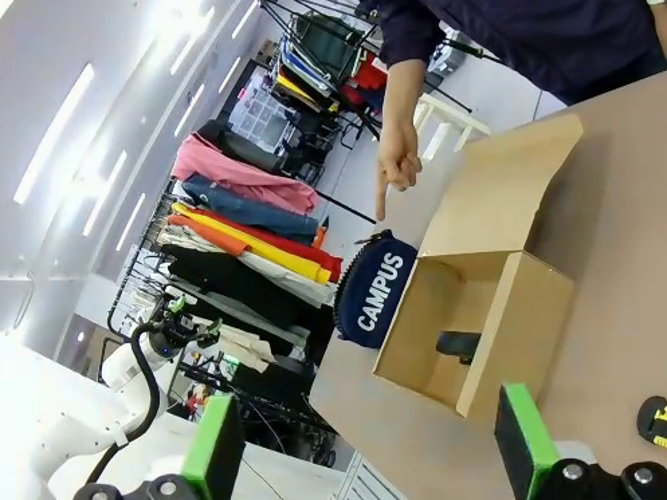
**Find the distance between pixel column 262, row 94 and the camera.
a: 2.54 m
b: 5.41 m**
b

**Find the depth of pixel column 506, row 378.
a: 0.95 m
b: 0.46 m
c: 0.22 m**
b

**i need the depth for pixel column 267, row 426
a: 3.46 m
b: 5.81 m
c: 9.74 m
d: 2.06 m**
a

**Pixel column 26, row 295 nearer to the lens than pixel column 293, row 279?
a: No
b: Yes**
a

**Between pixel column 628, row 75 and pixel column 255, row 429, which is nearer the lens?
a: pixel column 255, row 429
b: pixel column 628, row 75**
b

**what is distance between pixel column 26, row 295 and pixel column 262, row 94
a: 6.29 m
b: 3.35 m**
b

